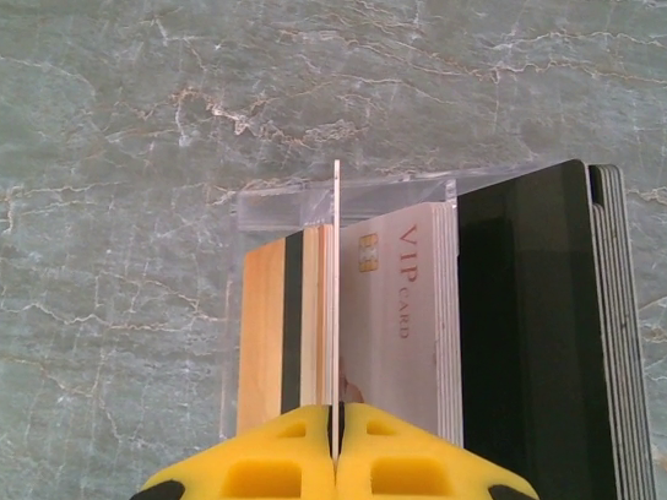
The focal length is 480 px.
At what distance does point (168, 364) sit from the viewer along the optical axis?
190 millimetres

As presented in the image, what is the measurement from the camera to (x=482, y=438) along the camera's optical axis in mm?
129

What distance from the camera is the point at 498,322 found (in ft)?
0.426

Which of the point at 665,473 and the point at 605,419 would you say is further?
the point at 665,473

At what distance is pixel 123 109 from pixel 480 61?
157 mm

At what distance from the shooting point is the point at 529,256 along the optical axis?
125 millimetres

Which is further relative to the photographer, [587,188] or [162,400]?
[162,400]

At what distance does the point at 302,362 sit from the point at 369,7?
15.9 centimetres

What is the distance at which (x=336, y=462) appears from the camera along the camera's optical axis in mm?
69

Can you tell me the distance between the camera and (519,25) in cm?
20.1

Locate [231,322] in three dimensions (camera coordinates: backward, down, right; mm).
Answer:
(-190, 29, -40)

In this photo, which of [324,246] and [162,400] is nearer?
[324,246]

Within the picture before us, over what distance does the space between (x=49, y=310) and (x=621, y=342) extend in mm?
206

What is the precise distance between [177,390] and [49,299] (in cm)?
6.9

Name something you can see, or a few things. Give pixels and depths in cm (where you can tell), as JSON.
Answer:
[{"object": "white VIP card", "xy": [396, 314], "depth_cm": 13.4}, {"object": "clear stand", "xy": [347, 197]}, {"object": "thin whitish credit card", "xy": [335, 277]}, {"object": "brown card", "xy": [264, 327], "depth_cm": 16.0}]

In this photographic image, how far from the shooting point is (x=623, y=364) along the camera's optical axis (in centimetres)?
10.5

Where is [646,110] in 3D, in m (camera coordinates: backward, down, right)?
(-0.188, -0.054, 0.122)

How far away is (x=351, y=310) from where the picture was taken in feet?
0.490
